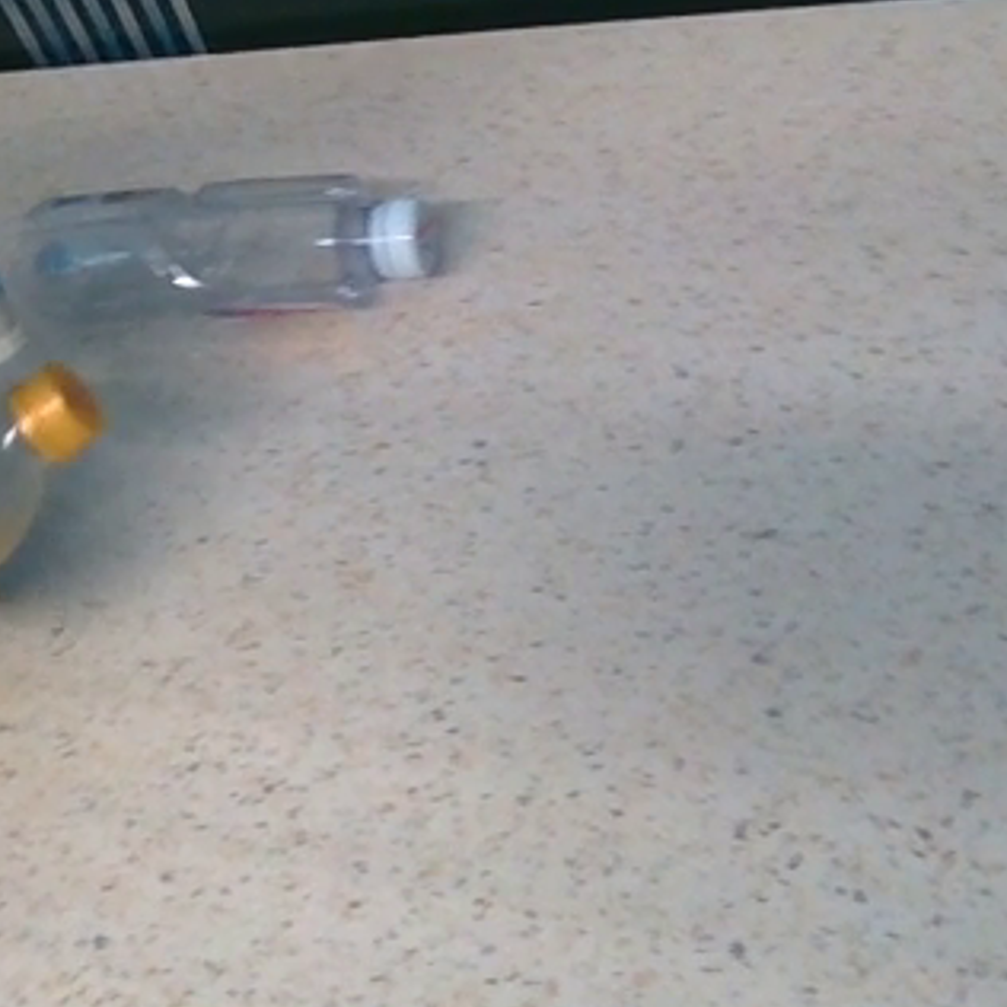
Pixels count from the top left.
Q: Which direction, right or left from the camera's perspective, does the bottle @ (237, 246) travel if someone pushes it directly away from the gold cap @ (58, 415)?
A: right
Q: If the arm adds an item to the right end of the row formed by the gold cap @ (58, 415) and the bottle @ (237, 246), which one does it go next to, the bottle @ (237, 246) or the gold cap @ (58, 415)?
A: the bottle
